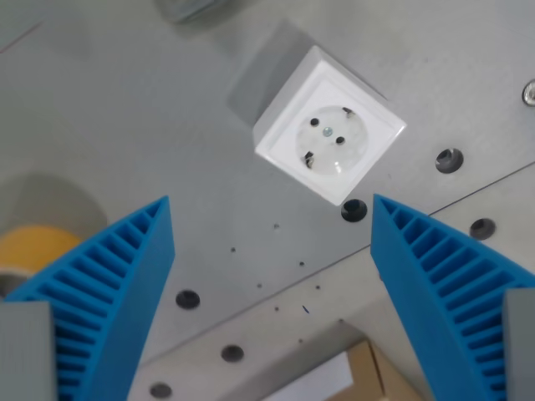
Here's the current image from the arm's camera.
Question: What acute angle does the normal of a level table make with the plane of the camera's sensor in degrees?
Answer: 65

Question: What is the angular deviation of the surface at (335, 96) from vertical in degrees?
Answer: 82

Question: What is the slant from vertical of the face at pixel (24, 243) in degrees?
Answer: 4

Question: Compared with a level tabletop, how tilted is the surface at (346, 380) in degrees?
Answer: 90

